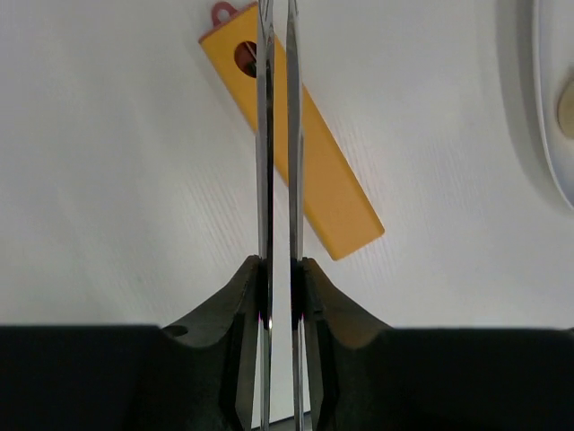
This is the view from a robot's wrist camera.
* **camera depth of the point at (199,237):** 31.1 cm.
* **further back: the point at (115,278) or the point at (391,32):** The point at (115,278).
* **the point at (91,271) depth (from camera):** 31.6 cm.
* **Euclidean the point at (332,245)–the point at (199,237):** 11.7 cm.
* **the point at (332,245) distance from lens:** 29.1 cm.
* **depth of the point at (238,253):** 31.7 cm.
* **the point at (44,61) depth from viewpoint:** 26.8 cm.
